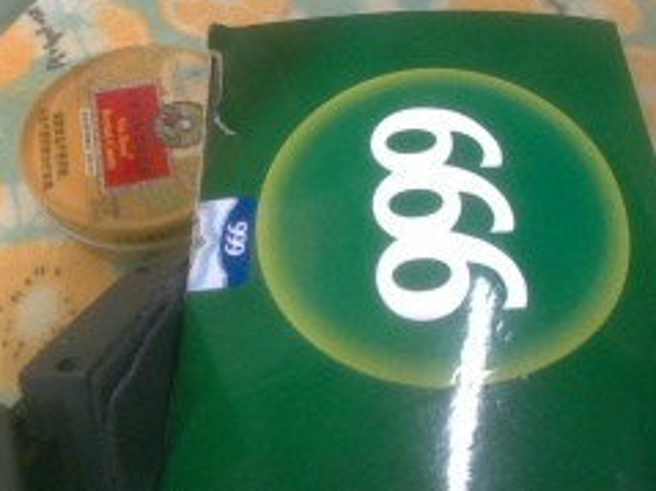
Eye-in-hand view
The camera depth at the surface at <292, 434> is 6.7 cm.
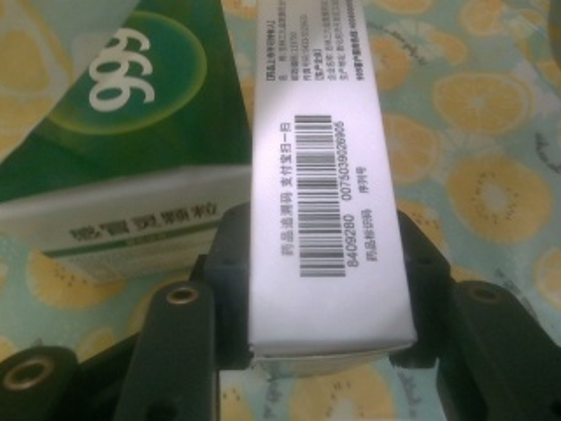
The camera depth at the surface at <286, 64> is 7.8 cm.
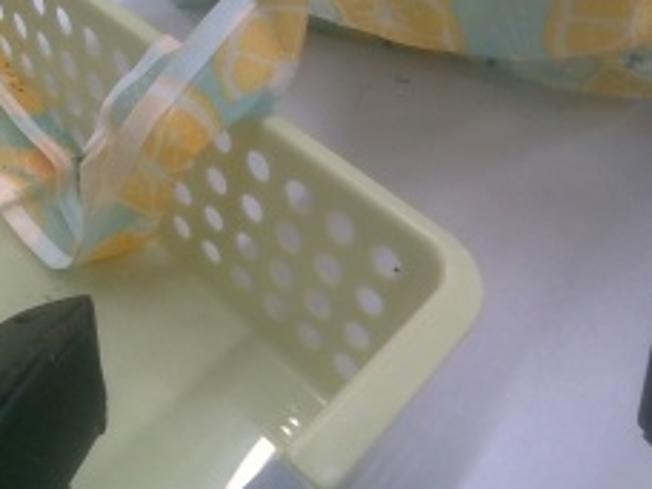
The camera depth at the surface at <1, 284> is 21.0 cm.
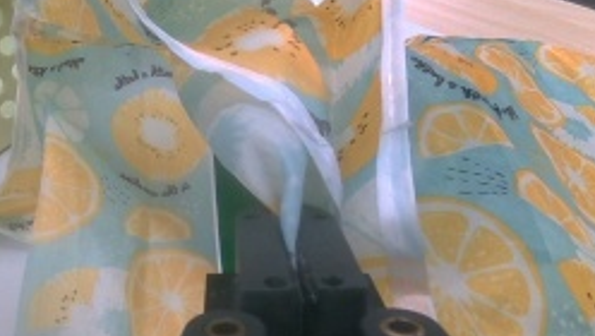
The camera depth at the surface at <296, 296> is 7.9 cm.
